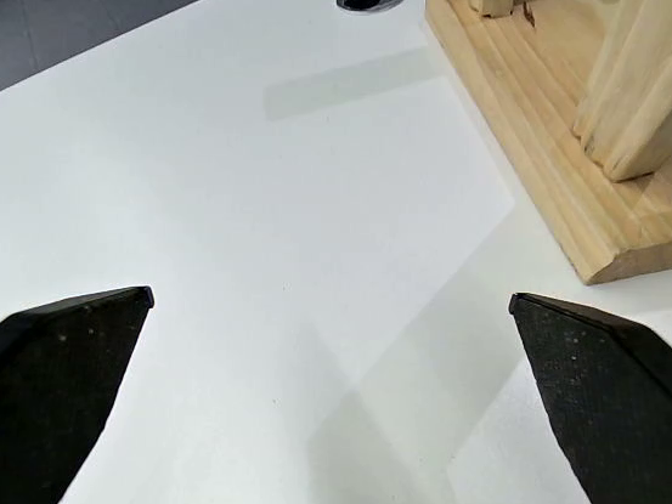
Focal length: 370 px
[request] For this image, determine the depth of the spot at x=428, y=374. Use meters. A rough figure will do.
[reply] 0.14 m
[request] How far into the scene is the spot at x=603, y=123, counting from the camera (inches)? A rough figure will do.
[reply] 6 in
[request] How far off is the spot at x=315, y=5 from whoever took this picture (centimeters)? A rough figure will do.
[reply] 33 cm
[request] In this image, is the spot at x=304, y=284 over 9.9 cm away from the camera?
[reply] yes
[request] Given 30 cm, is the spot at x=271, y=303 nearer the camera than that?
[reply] yes
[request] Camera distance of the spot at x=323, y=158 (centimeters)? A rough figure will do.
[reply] 22 cm
